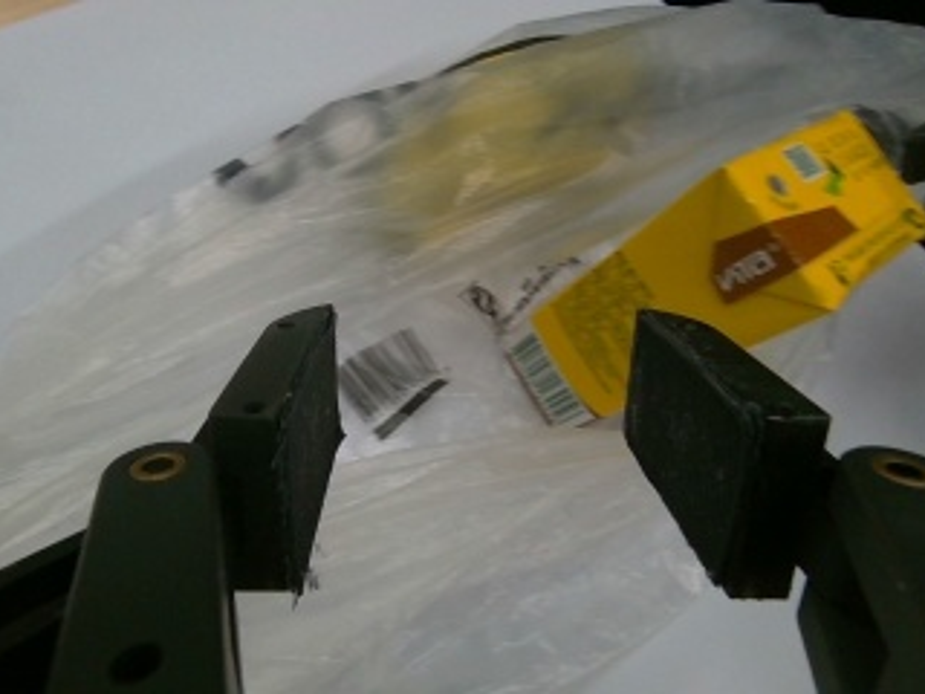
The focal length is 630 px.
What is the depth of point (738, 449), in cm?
7.4
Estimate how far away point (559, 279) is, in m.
0.247
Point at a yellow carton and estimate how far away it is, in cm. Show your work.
Pixel: (753, 258)
Edge pixels: (668, 211), (756, 343)
Span in the image = sqrt((756 - 668)^2 + (343 - 211)^2) = 159 px
Physical span ≈ 3.8 cm
Distance = focal length * physical span / span in the image = 630 * 3.8 / 159 = 15.1 cm
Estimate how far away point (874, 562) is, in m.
0.059
